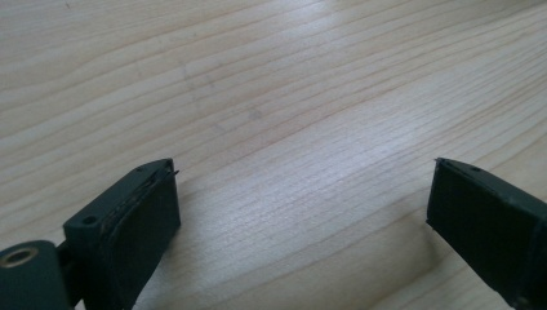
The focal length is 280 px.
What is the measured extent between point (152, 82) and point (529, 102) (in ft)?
0.555

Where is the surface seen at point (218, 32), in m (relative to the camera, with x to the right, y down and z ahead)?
(-0.027, -0.060, 0.137)

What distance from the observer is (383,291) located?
3.62 inches

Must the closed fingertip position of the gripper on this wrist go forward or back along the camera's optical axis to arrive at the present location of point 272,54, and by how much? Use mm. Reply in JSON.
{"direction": "forward", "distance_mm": 19}

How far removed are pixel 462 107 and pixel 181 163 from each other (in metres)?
0.123

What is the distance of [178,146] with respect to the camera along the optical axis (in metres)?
0.111

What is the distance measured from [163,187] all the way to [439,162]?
8.1 cm

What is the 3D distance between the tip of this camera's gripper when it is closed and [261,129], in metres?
0.023

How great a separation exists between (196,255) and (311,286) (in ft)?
0.131

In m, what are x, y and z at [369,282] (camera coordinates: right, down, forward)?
(0.032, 0.042, 0.093)

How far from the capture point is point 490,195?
0.066 metres

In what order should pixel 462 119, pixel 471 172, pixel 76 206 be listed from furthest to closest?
pixel 462 119 > pixel 76 206 > pixel 471 172

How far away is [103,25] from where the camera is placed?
13.6 centimetres

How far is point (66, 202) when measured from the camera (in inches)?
3.97

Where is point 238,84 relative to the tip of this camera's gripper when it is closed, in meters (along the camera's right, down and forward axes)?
(-0.025, -0.039, 0.011)

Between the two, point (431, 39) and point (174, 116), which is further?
point (431, 39)

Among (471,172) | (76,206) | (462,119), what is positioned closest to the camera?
(471,172)

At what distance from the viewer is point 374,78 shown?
12.9cm

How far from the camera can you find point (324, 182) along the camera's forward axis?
0.107 m

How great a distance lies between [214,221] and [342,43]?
10.3 cm

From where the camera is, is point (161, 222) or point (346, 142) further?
point (346, 142)

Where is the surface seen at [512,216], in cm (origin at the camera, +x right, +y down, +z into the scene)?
(5.3, 1.3, 6.1)

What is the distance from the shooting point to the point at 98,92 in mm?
120

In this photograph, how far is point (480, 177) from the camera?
0.235ft

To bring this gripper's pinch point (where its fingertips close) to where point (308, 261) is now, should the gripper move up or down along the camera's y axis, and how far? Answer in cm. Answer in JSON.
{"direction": "down", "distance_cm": 2.9}

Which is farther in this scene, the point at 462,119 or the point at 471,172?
the point at 462,119

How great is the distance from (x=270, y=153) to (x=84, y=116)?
79 mm
